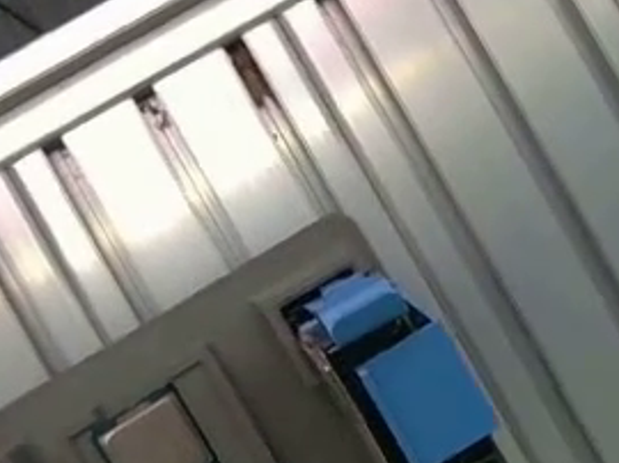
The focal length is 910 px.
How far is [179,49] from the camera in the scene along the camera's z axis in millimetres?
350

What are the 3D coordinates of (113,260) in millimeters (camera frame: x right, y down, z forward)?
(-76, 11, 350)

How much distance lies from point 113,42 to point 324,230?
110mm

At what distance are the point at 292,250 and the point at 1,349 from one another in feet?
0.384

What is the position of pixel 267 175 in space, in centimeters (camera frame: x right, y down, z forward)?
(-1.7, -2.1, 35.1)

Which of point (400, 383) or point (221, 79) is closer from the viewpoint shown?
point (400, 383)

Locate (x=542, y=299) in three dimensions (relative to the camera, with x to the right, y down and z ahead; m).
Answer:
(0.089, 0.026, 0.355)

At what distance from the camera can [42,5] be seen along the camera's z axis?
3.873 ft

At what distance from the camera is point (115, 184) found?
0.347 metres

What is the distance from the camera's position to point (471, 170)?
0.356 metres

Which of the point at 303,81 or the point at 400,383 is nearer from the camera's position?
the point at 400,383

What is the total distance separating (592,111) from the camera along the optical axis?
1.182 ft

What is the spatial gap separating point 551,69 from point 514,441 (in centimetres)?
14.4

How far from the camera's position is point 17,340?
1.119ft

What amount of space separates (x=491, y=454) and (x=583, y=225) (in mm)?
185

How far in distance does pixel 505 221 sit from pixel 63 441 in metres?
0.186

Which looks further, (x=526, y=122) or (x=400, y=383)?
(x=526, y=122)

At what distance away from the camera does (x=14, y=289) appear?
1.127 ft

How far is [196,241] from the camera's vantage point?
0.347 m

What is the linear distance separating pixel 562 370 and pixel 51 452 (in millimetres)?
195

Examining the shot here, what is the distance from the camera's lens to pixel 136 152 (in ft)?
1.142
